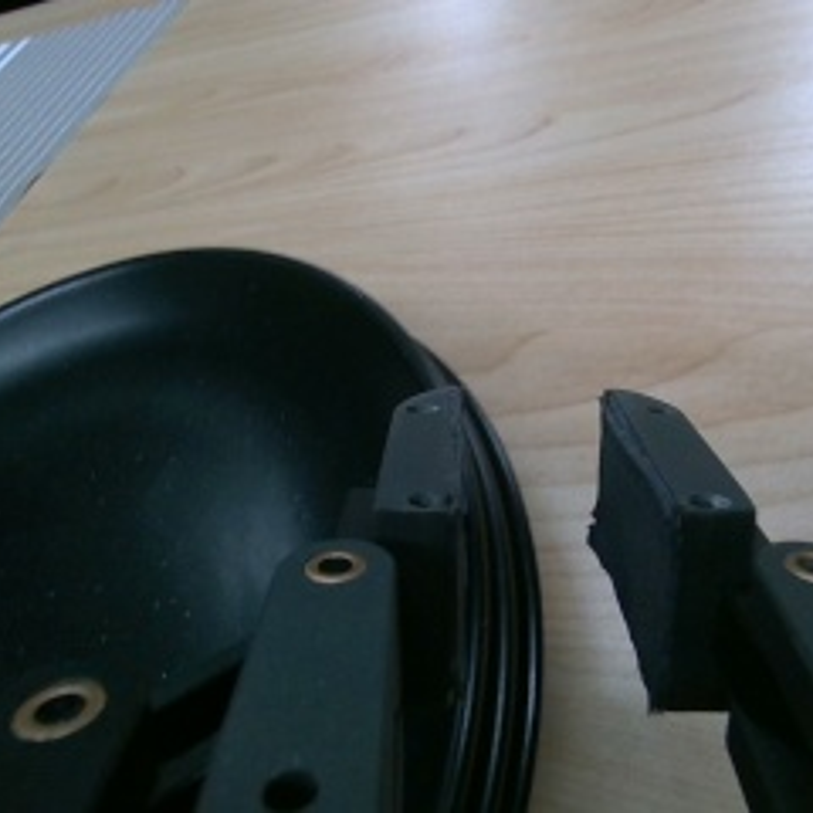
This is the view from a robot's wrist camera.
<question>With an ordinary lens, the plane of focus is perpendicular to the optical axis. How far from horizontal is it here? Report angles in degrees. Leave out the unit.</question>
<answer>43</answer>
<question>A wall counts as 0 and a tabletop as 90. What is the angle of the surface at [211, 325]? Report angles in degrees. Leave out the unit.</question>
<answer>59</answer>
